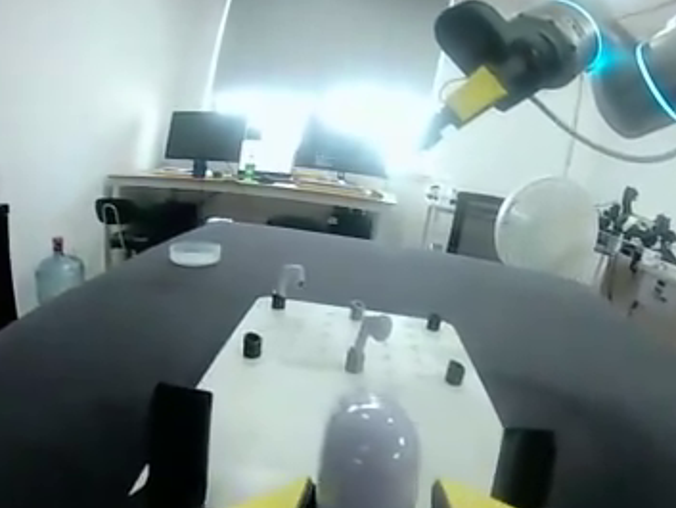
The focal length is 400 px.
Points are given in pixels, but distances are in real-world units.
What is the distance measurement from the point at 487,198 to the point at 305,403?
1.336 metres

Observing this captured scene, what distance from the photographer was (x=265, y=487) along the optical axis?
12.6 cm

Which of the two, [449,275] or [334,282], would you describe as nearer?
[334,282]

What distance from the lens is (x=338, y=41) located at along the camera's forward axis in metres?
2.501

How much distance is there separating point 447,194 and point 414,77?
3.031 ft

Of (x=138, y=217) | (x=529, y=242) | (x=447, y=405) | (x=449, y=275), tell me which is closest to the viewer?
(x=447, y=405)

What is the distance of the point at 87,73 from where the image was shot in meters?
1.730

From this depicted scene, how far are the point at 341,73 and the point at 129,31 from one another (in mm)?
1413

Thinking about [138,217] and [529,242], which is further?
[138,217]

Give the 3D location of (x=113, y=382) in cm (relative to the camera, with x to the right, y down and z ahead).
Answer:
(-12.4, 6.3, 18.7)

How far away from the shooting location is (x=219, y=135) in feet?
7.247

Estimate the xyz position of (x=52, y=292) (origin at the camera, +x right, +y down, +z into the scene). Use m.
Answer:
(-1.303, 0.104, 1.500)

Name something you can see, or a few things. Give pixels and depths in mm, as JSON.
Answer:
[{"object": "case", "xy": [368, 470], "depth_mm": 76}]

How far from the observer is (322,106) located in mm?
2576

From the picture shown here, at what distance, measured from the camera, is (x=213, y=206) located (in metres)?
2.343

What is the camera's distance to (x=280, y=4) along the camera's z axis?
2493 millimetres

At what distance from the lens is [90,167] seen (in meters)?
1.949

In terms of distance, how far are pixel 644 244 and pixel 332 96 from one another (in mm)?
2075
